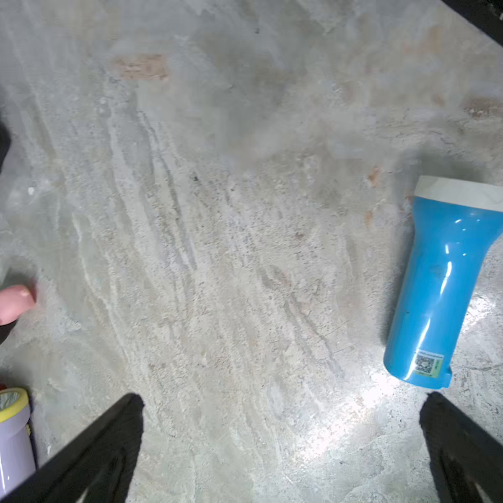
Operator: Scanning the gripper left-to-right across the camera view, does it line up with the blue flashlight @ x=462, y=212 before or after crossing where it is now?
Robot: After
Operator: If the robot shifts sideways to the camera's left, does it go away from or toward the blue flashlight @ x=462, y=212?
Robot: Away from
